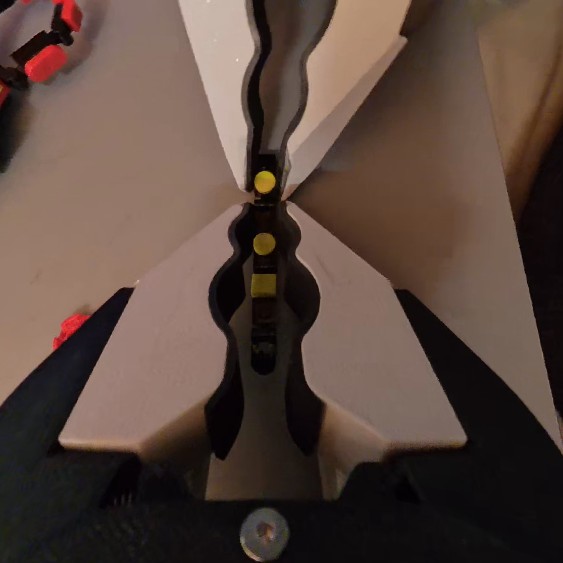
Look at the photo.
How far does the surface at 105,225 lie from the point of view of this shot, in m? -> 0.151 m
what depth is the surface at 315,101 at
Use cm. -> 11.6 cm
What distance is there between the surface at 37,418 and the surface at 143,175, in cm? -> 10.8 cm
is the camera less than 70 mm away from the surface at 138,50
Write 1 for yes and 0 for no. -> 0
